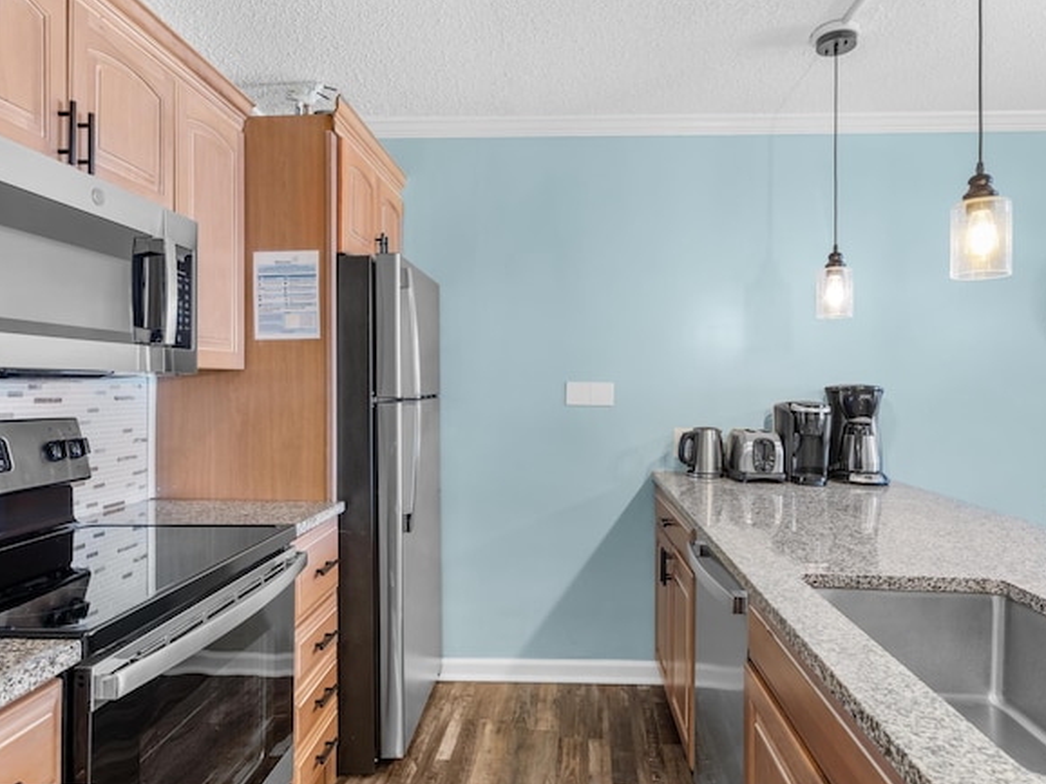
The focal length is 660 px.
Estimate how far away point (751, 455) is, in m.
2.54
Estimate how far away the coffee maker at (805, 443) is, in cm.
256.6
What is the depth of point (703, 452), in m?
2.67
